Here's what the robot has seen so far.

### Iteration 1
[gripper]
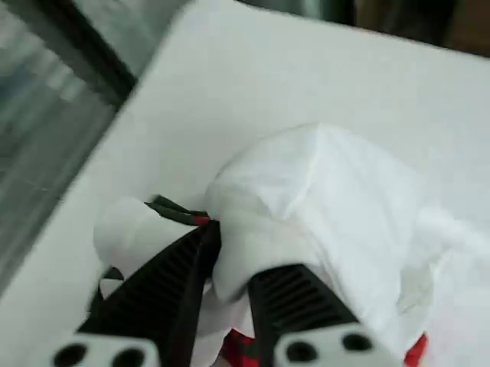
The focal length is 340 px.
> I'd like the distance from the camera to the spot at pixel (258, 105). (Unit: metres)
~0.434 m
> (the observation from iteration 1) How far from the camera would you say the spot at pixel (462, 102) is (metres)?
~0.378 m

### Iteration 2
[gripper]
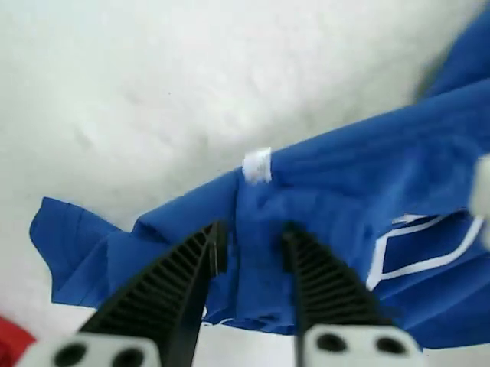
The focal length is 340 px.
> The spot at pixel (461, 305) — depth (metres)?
~0.170 m
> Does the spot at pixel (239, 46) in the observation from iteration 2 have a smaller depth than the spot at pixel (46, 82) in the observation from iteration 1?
yes
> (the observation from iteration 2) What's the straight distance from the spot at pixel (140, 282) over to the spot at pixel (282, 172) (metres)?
~0.071 m
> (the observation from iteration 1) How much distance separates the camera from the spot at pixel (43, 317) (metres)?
~0.381 m
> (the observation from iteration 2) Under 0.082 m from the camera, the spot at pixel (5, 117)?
no
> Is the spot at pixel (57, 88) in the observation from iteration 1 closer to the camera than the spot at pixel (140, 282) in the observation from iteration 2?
no
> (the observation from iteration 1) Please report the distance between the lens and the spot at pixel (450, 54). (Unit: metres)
~0.405 m
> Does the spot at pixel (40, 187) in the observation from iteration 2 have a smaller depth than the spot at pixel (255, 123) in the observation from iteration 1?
yes
